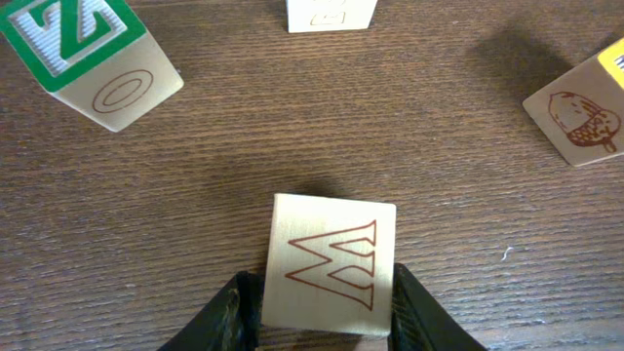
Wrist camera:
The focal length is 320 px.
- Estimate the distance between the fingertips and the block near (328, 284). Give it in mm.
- Approx. 18 millimeters
